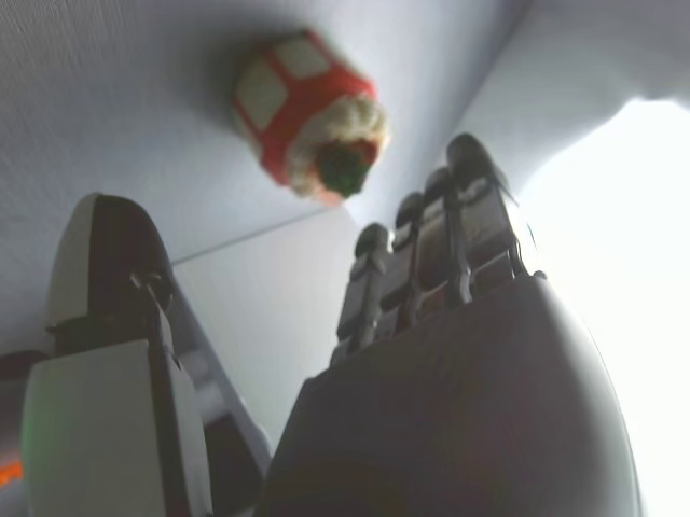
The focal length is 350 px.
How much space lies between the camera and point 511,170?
0.293 m

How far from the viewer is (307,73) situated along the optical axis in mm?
150

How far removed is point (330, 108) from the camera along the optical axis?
15.0cm

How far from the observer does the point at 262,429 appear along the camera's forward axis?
0.669 feet

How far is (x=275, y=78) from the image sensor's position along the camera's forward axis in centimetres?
15.1

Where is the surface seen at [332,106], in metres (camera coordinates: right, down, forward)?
(-0.015, -0.072, 0.150)

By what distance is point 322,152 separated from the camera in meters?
0.155

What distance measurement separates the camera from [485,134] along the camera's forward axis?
0.985ft

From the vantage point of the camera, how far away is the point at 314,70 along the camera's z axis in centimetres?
15.1

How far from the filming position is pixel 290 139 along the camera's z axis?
0.152m
